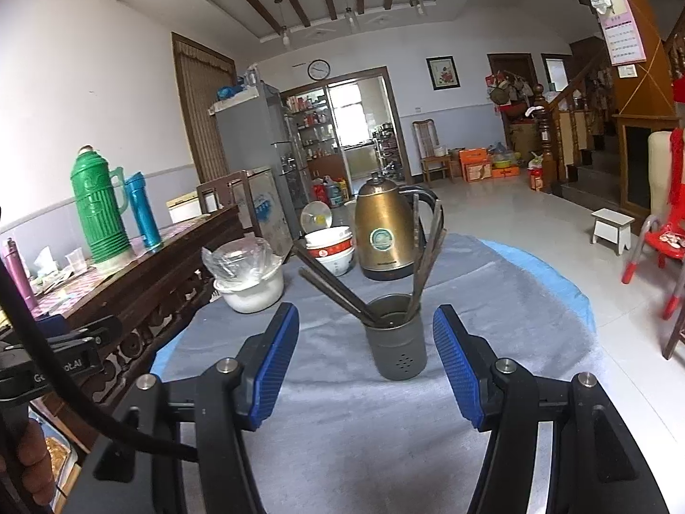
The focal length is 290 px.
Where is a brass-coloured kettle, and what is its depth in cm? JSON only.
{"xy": [383, 232], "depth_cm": 63.8}
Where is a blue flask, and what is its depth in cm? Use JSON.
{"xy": [135, 185], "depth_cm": 67.1}
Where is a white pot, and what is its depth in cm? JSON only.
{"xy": [264, 294], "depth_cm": 64.6}
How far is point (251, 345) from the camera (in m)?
0.088
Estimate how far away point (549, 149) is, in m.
2.718
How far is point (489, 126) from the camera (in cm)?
453.8
